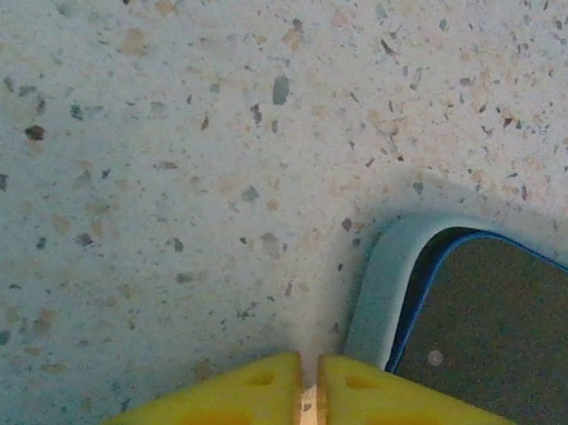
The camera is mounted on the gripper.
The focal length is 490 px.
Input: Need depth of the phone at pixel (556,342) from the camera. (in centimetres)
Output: 12.1
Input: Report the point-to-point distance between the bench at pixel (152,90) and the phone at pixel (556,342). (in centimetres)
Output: 11.2
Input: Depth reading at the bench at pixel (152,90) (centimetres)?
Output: 8.0
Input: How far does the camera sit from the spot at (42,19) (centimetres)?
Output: 7.3
